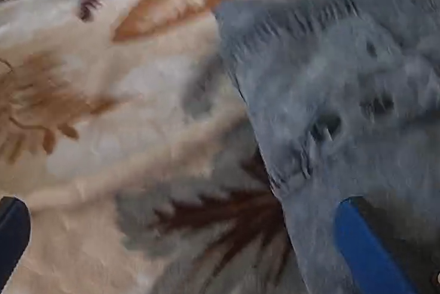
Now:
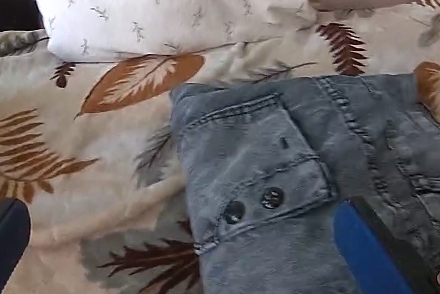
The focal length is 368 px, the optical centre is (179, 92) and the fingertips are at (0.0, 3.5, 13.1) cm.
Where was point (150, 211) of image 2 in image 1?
[202, 151]
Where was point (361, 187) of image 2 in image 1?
out of view
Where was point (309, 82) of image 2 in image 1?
out of view
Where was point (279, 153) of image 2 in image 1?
[367, 61]
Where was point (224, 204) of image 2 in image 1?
[310, 121]
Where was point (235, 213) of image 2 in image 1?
[328, 129]
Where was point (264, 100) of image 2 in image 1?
[333, 6]
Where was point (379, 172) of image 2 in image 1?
out of view
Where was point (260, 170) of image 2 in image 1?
[350, 77]
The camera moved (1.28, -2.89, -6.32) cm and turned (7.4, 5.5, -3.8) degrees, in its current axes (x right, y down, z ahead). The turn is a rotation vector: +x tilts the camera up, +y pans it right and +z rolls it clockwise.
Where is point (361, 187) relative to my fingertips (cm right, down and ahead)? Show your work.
Same point in image 1: out of view, so can't triangulate
Estimated depth: about 20.4 cm
Right of the camera: about 11.4 cm
Down from the camera: about 5.9 cm
From the fingertips = (right, down, depth) - fingertips = (11.4, 5.9, 20.4) - (0.0, 3.5, 13.1) = (11.4, 2.4, 7.3) cm
Between the fingers? no
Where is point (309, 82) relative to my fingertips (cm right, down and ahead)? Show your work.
Same point in image 1: out of view, so can't triangulate
Estimated depth: about 29.8 cm
Right of the camera: about 11.0 cm
Down from the camera: about -0.9 cm
From the fingertips = (right, down, depth) - fingertips = (11.0, -0.9, 29.8) - (0.0, 3.5, 13.1) = (11.0, -4.4, 16.7) cm
Between the fingers? no
